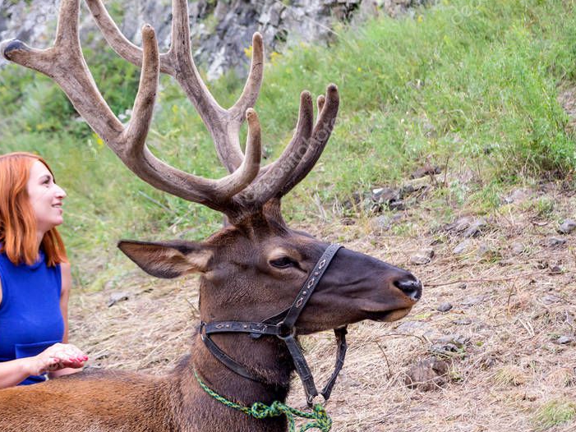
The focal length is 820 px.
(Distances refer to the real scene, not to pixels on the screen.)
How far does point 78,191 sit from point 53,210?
218 inches

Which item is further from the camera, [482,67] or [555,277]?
[482,67]

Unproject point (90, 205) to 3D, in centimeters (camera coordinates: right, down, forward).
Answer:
(-223, -12, 915)

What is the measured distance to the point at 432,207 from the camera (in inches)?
253

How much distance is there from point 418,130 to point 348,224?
1.18 m

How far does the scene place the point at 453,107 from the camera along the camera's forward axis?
730 centimetres

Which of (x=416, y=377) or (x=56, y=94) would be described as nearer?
(x=416, y=377)

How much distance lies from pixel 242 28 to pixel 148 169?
24.4 feet

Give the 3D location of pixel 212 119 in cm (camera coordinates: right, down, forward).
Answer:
(-44, -56, 469)

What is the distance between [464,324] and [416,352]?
1.16 ft

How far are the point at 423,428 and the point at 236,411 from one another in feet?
3.98

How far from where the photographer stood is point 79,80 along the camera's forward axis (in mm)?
3998

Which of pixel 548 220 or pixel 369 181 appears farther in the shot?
pixel 369 181

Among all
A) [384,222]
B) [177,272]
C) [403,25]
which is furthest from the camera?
[403,25]

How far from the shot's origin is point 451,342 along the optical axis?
4782 mm

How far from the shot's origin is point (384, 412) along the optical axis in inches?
176

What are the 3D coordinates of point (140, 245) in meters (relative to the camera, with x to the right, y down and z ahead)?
(-0.62, 0.12, 3.40)

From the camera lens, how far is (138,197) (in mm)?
8423

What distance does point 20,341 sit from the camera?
4040 mm

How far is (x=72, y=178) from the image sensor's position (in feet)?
32.2

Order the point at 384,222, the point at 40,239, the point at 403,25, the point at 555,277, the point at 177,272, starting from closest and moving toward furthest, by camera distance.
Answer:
the point at 177,272 → the point at 40,239 → the point at 555,277 → the point at 384,222 → the point at 403,25

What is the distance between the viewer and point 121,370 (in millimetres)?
3966

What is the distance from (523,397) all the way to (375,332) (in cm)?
128
